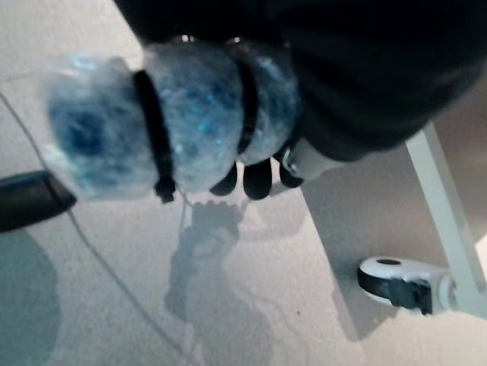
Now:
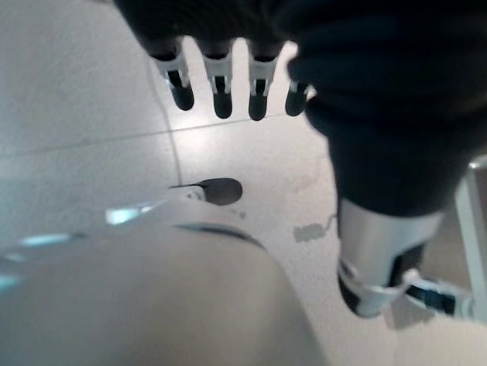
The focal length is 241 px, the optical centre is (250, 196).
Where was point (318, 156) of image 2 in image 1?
hidden
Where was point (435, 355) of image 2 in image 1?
[413, 357]
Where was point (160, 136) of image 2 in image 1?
out of view
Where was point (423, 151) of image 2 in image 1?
on the gripper
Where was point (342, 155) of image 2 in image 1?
on the gripper
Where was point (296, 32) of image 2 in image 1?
on the gripper
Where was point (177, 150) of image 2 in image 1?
out of view
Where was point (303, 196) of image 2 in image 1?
hidden
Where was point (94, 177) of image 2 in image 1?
out of view
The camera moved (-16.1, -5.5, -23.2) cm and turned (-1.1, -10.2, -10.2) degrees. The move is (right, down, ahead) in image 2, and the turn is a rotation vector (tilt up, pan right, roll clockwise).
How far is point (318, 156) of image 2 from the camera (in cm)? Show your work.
Match in image 1: hidden, so can't triangulate
Depth ≈ 64.1 cm
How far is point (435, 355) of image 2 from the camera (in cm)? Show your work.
Match in image 1: (413, 357)
Lens distortion: small
Without the rotation = (413, 357) rotated by (1.1, 10.2, 10.2) degrees = (444, 406)
Shift in y = 406 - 355 = 51 px
Pixels from centre = 406 - 196 = 210 px
Depth = (focal length × move down - pixels from centre × move ahead) / shift = (241 × (-5.5) - 210 × (-23.2)) / 51 = (-1325.5 - (-4872)) / 51 = 3546.5 / 51 = 69.5 cm
